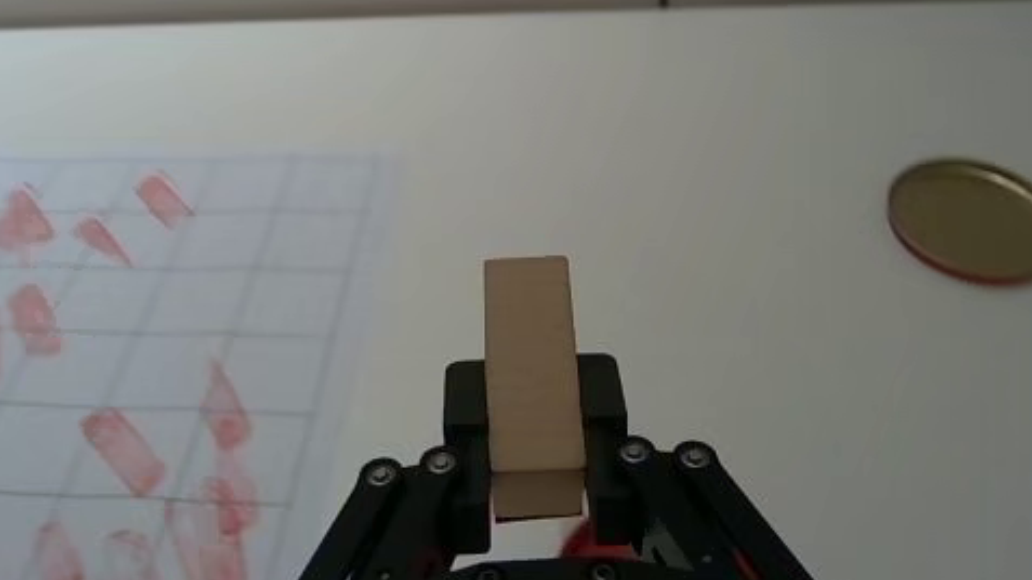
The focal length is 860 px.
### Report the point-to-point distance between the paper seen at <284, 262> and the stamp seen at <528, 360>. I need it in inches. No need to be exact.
9

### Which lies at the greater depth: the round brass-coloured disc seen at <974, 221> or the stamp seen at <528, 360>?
round brass-coloured disc

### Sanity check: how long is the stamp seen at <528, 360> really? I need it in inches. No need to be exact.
2

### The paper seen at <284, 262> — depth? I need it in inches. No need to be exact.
14

